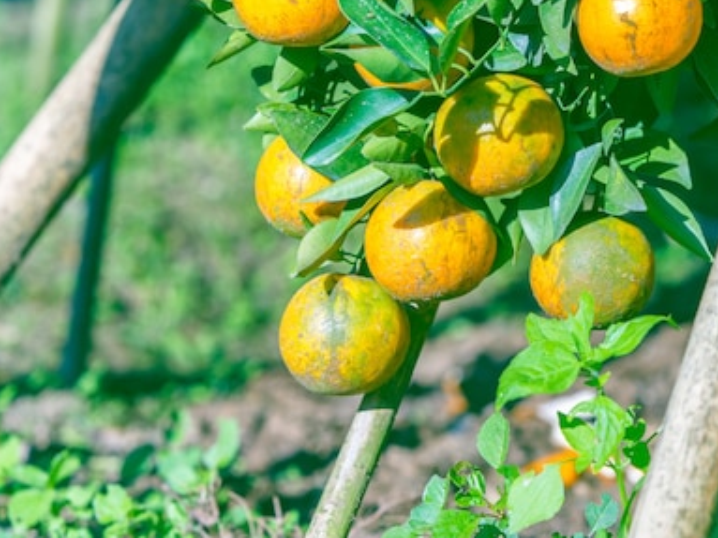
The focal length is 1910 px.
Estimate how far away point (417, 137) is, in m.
1.00
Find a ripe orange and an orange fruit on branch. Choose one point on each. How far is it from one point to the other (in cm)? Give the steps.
Ripe orange: at (499, 134), depth ~ 95.7 cm
Orange fruit on branch: at (428, 244), depth ~ 99.1 cm
Offset in the image plane ~ 6.8 cm
Depth offset = 99.1 - 95.7 = 3.4 cm
Total distance = sqrt(offset in the image plane**2 + depth offset**2) = sqrt(6.8**2 + 3.4**2) = 7.6 cm
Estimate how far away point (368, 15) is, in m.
0.95
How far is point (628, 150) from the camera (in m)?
1.04
